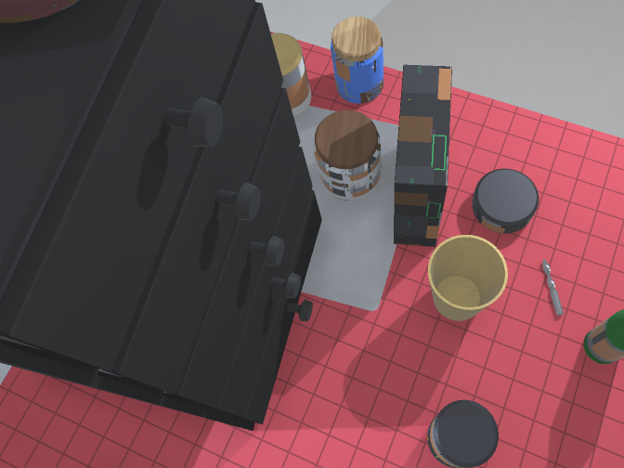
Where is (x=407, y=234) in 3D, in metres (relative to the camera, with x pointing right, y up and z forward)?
(0.125, -0.001, 0.767)

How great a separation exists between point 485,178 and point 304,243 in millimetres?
263

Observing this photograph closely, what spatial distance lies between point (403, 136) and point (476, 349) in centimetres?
29.1

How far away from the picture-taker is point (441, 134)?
649 millimetres

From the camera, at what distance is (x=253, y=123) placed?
48.0 centimetres

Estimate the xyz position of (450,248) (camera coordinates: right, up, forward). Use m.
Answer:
(0.167, -0.017, 0.702)

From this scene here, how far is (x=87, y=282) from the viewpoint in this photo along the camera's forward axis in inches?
11.79

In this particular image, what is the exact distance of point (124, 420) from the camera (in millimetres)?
765

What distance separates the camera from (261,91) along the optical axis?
0.481 m

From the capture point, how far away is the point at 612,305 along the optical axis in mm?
739

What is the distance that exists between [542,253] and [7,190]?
67.4cm

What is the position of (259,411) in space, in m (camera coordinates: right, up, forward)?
(-0.061, -0.209, 0.702)

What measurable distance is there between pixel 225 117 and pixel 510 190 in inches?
19.03

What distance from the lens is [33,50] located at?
298 millimetres

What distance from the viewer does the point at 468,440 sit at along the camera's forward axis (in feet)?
1.936

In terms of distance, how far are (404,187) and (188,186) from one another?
0.308 meters

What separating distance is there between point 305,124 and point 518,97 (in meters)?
1.110

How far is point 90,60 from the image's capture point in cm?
29.1
